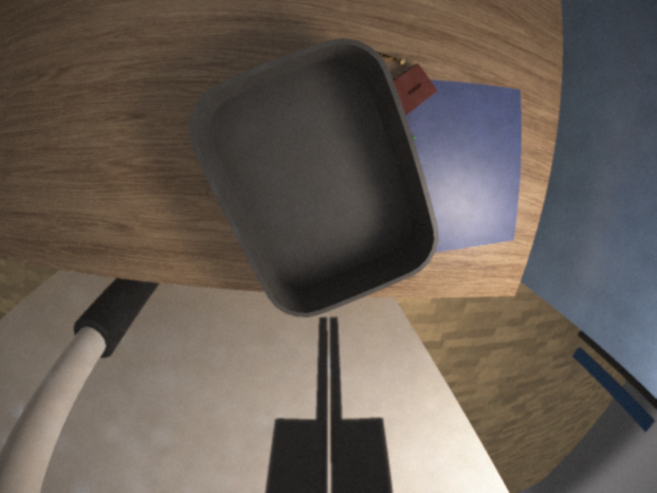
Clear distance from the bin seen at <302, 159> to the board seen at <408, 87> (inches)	0.3
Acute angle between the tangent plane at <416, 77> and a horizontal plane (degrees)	1
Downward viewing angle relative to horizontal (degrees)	67
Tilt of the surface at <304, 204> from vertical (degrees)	90
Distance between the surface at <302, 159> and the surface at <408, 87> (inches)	6.6
